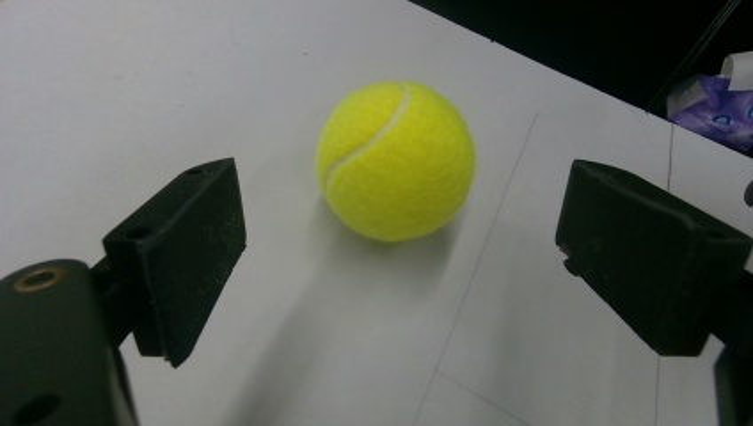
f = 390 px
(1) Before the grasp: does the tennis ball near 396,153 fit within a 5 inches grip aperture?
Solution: Yes.
